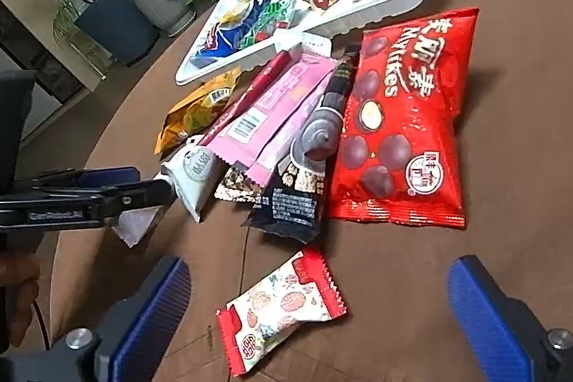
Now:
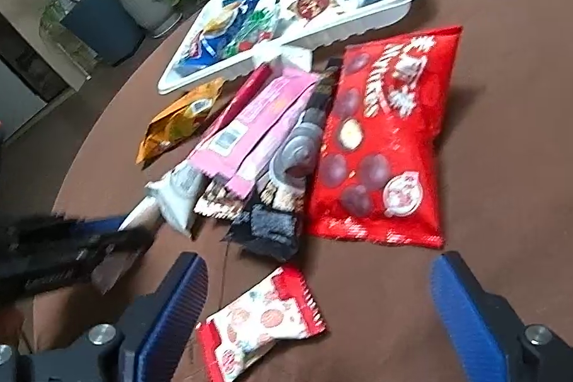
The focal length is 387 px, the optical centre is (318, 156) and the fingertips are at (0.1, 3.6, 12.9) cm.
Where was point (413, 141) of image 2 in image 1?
[433, 121]
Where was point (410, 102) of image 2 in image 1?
[429, 83]
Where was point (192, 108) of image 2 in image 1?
[210, 97]
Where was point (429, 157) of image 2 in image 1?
[450, 138]
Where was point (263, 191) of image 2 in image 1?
[283, 174]
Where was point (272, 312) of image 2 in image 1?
[294, 295]
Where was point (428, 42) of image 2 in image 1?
[445, 24]
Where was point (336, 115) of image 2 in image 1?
[356, 97]
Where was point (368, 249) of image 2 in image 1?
[390, 230]
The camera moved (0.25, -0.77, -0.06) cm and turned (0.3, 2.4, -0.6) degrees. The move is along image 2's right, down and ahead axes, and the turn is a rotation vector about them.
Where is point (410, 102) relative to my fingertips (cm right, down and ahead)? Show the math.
In image 1: (429, 83)
Lens distortion: too large to triangulate
Depth ≈ 18.4 cm
Right of the camera ≈ 4.5 cm
Down from the camera ≈ -2.7 cm
Offset = (right, down, depth) − fingertips = (4.5, -2.7, 18.4) − (0.1, 3.6, 12.9) = (4.4, -6.3, 5.5) cm
If I closed now, would that point be between the fingertips? no
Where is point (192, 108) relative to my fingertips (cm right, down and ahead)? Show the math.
In image 1: (210, 97)
Lens distortion: too large to triangulate
Depth ≈ 30.2 cm
Right of the camera ≈ -10.2 cm
Down from the camera ≈ -4.0 cm
Offset = (right, down, depth) − fingertips = (-10.2, -4.0, 30.2) − (0.1, 3.6, 12.9) = (-10.3, -7.6, 17.3) cm
If I closed now, would that point be between the fingertips? no
